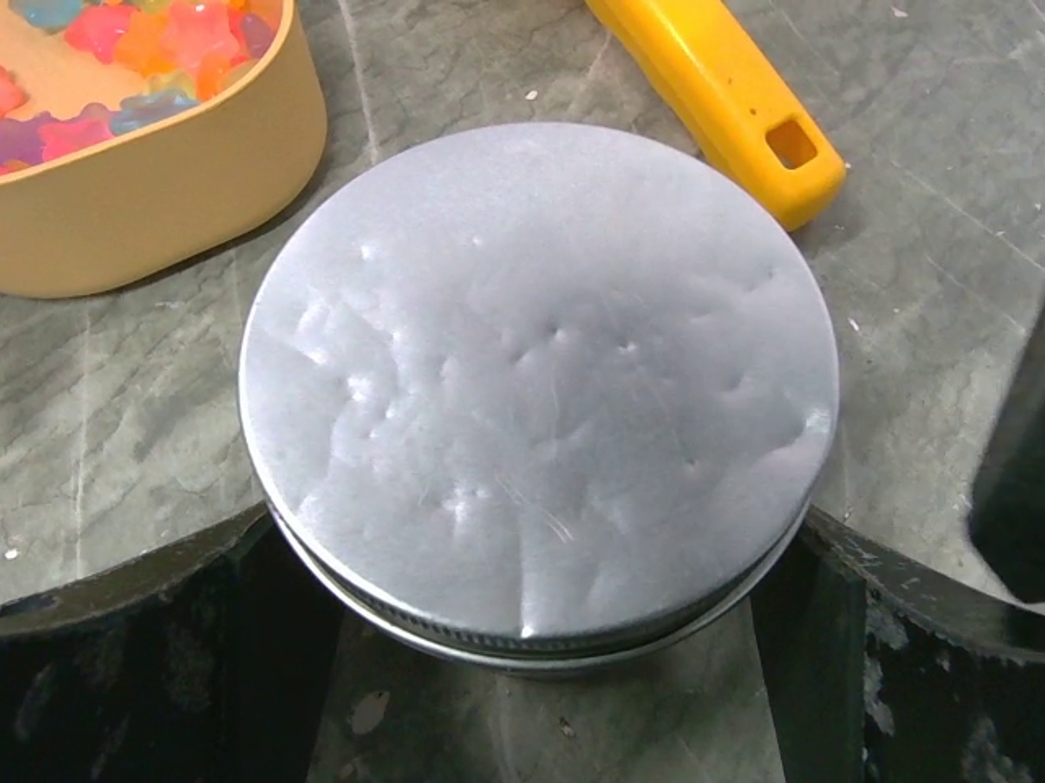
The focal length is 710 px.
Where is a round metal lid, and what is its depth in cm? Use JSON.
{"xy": [539, 384], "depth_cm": 9.3}
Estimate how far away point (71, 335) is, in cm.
16.6
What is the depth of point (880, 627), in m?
0.079
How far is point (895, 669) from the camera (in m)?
0.075
